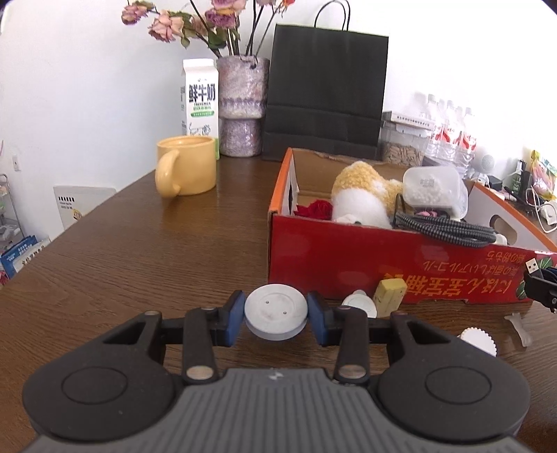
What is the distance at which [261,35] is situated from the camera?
0.511 meters

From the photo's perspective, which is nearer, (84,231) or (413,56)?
(84,231)

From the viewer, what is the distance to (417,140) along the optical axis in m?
0.505

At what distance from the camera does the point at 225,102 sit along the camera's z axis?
51.9 cm

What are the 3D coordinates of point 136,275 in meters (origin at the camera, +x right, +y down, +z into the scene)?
(-0.130, 0.039, 0.213)

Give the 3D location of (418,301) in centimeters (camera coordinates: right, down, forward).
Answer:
(12.2, 6.0, 19.5)

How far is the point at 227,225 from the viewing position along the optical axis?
0.303m

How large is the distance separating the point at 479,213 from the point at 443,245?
26.2 centimetres

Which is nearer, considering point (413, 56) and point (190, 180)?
point (190, 180)

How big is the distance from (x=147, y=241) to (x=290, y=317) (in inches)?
8.08

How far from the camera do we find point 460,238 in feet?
0.478

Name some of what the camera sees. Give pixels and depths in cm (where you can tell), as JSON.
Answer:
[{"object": "ridged white cap", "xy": [476, 343]}, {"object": "red cardboard box", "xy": [348, 264], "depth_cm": 18.0}, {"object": "yellow block", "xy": [389, 292], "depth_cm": 17.3}, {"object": "braided cable", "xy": [449, 228]}, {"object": "clear tub", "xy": [433, 190]}, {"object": "round white disc", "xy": [275, 312], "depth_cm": 13.0}]

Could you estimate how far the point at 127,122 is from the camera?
677 millimetres

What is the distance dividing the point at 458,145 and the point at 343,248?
24.84 inches

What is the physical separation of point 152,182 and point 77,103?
672mm

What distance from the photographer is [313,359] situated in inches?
6.09

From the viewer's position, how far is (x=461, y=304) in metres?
0.195

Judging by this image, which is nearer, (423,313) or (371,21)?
(423,313)
